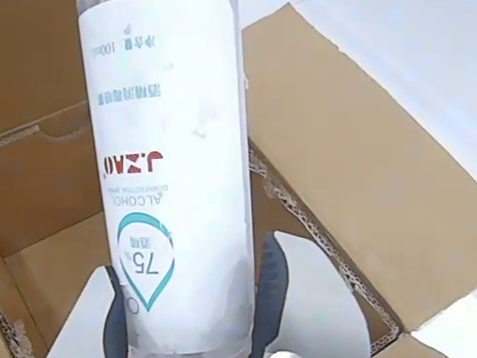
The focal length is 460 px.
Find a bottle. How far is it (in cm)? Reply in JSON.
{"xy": [159, 29], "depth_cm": 8.9}
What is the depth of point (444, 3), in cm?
181.0
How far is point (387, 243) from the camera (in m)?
0.332
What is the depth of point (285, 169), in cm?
36.1
